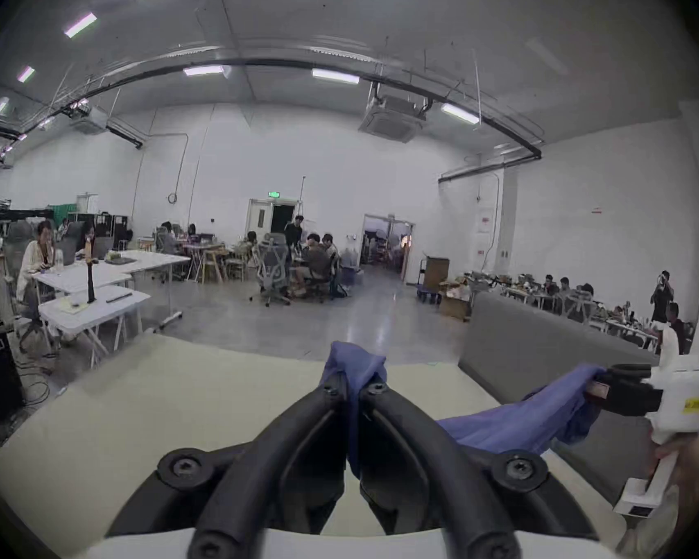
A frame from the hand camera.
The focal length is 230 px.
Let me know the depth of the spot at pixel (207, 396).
30.3 inches from the camera.
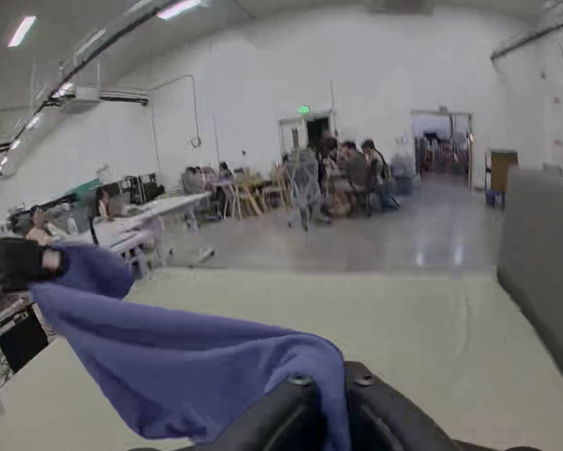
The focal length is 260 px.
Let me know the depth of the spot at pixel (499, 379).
17.3 inches from the camera.
